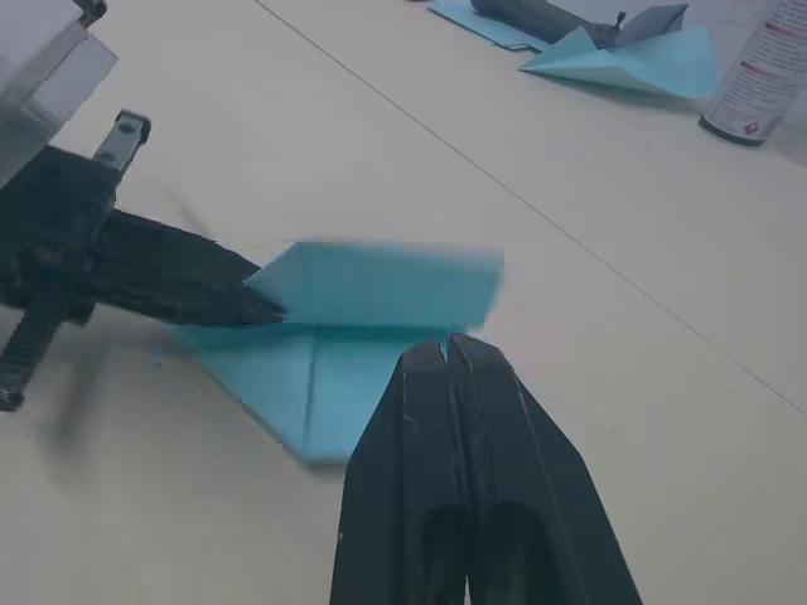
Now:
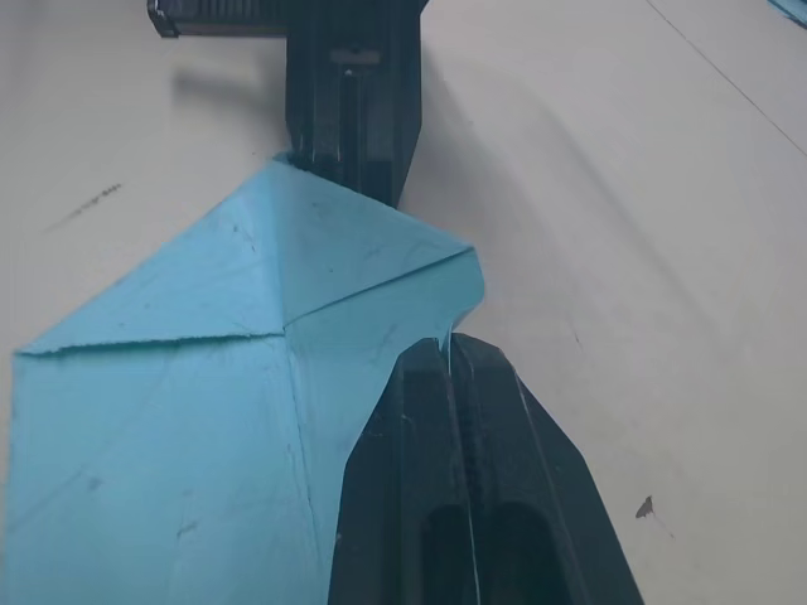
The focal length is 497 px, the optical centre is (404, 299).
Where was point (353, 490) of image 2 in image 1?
on the gripper
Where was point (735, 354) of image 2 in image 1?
hidden
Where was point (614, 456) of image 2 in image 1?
hidden
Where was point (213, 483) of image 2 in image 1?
out of view
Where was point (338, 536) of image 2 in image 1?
on the gripper
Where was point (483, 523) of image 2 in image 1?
on the gripper
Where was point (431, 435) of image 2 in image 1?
on the gripper
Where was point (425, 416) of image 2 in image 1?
on the gripper
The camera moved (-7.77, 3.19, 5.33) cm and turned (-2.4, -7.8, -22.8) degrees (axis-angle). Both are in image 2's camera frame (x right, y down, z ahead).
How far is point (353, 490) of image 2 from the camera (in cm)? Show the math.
In image 1: it moves with the camera, so can't triangulate
Estimated depth ≈ 6.3 cm
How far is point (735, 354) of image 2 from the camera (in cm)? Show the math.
In image 1: hidden, so can't triangulate
Estimated depth ≈ 15.8 cm
